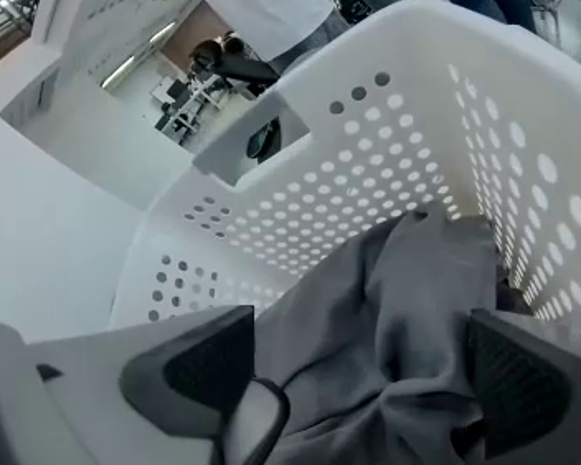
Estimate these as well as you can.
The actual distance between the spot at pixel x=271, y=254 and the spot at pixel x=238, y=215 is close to 6.0 cm.
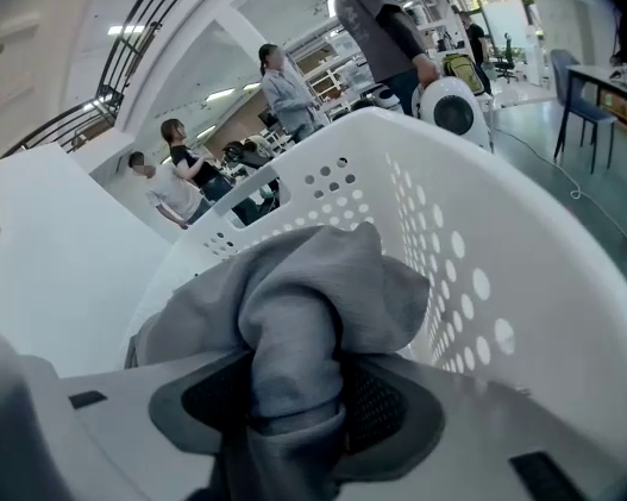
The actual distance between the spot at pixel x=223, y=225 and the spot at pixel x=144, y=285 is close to 115.5 cm.
